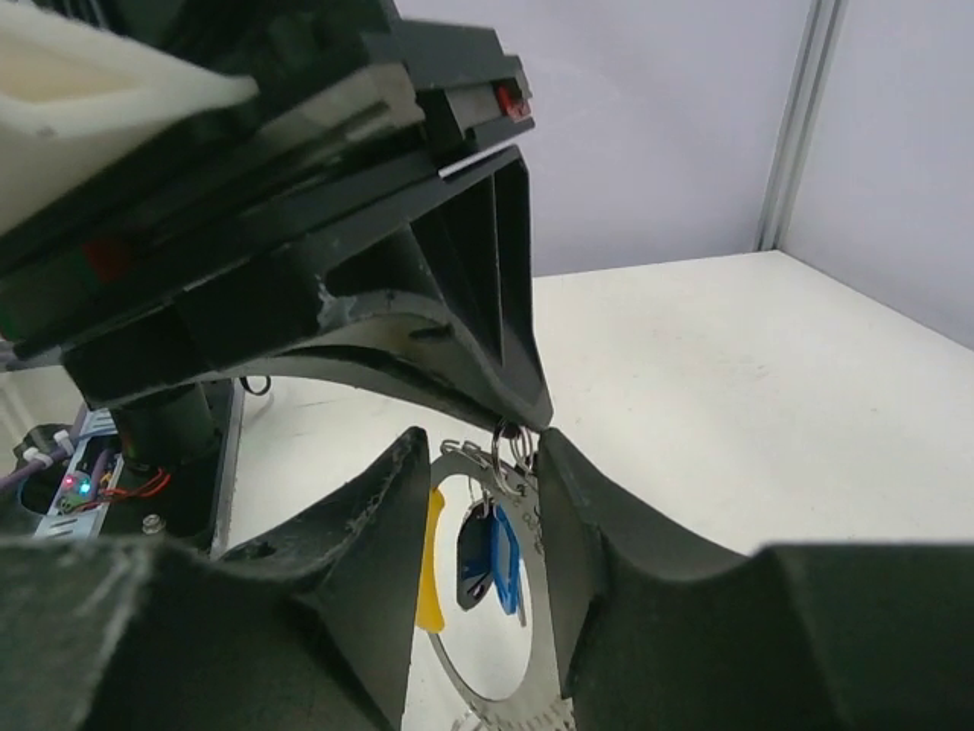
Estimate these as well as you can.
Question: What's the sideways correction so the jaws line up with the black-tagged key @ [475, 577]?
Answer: That's 0.004 metres to the left.

